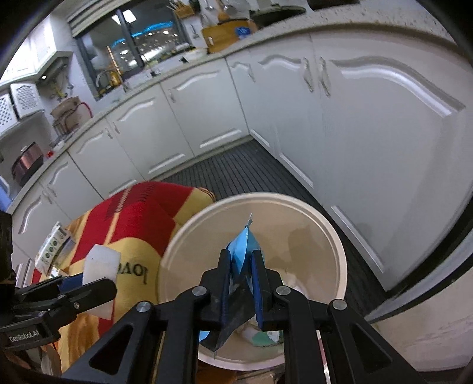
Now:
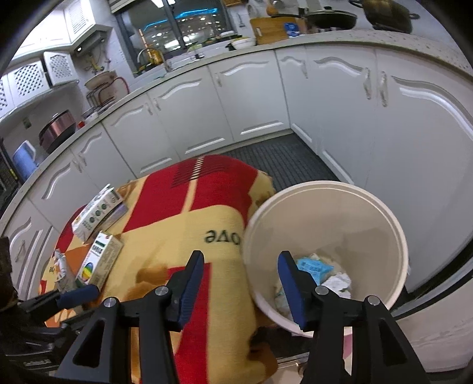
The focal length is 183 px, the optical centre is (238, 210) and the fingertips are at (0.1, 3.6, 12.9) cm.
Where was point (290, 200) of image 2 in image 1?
[212, 219]
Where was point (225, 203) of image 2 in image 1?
[134, 234]
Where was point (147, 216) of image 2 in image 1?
[85, 249]
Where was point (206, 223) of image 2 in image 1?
[116, 256]
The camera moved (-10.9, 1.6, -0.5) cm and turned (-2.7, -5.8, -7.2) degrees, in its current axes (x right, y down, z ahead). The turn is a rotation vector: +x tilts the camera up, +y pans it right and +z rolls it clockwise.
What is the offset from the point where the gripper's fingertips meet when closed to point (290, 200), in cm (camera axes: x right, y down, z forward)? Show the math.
Match in image 1: (212, 219)
Lens distortion: small
With the camera's turn undone = (212, 219) rotated by (2.7, 5.8, 7.2) degrees = (230, 208)
Shift in x = 230 - 290 = -60 px
Pixels from centre = 230 - 238 = -8 px
Depth = (focal length * move right - pixels from centre * move ahead) / shift = (183 * (-10.9) - (-8) * (-0.5)) / (-60) = (-1994.7 - 4) / (-60) = -1998.7 / (-60) = 33.3 cm
Right of the camera ≈ 9.8 cm
Down from the camera ≈ -1.8 cm
Offset = (right, down, depth) - fingertips = (9.8, -1.8, 33.3) - (0.1, 3.6, 12.9) = (9.7, -5.4, 20.4) cm
Is that point where the fingertips would close? no
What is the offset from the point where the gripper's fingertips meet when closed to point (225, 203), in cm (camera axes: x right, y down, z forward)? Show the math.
Match in image 1: (134, 234)
Lens distortion: too large to triangulate
Estimated depth ≈ 24.4 cm
Right of the camera = (x - centre x) * depth / focal length = (225 - 238) * 24.4 / 183 = -1.7 cm
Down from the camera = (y - centre y) * depth / focal length = (203 - 210) * 24.4 / 183 = -0.9 cm
Offset = (right, down, depth) - fingertips = (-1.7, -0.9, 24.4) - (0.1, 3.6, 12.9) = (-1.8, -4.5, 11.5) cm
Is that point where the fingertips would close? no
